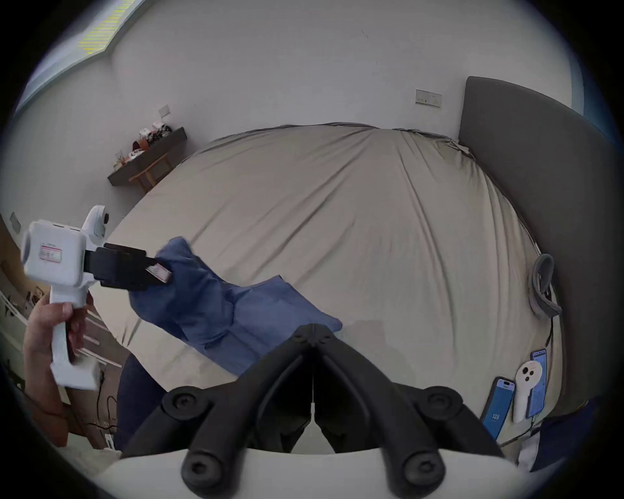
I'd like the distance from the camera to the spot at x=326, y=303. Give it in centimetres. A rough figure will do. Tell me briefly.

Looks like 33 cm.

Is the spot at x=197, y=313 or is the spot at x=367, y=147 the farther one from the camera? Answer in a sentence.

The spot at x=367, y=147 is farther.

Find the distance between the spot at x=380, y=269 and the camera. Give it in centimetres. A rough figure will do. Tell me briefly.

36 cm or so.

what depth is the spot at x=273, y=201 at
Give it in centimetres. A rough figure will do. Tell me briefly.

55 cm.

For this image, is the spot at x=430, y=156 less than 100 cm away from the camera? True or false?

True

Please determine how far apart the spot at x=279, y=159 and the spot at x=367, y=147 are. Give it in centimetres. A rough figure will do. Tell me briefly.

Looks like 41 cm.

